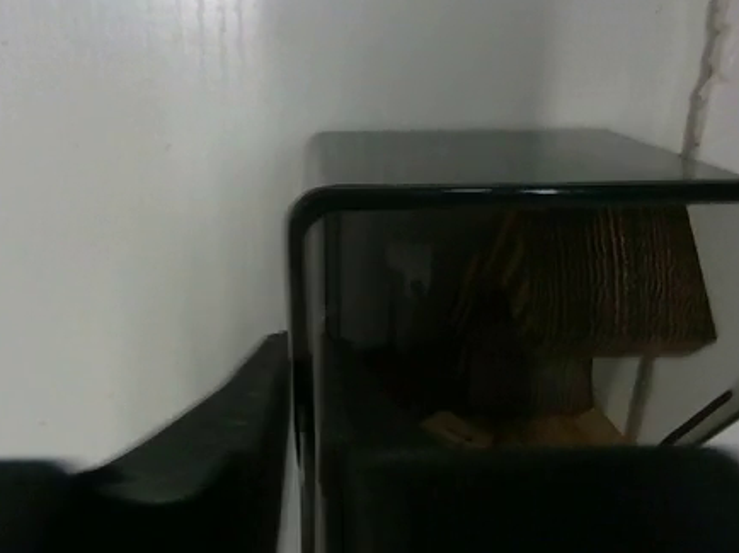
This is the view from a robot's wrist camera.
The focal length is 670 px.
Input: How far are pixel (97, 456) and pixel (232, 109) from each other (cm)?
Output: 10.2 cm.
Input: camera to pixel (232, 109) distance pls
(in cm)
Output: 14.6 cm.
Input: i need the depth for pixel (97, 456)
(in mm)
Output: 178 mm.
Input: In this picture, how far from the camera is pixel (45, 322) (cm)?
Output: 16.1 cm.
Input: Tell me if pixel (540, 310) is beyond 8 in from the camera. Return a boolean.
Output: False
